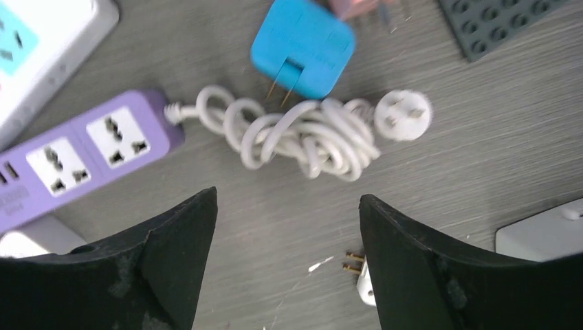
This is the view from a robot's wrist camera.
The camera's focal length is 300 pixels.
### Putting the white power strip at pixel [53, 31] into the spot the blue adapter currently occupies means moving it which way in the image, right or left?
Right.

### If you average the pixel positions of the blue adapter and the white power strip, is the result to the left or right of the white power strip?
Right.

